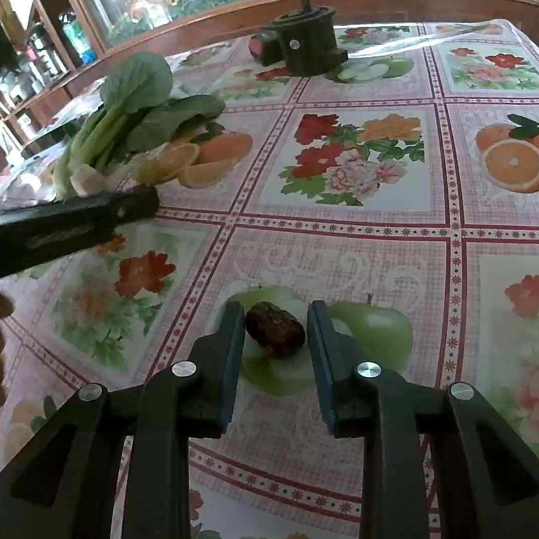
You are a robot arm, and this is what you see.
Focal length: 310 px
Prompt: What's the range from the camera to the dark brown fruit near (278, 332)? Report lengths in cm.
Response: 11.6

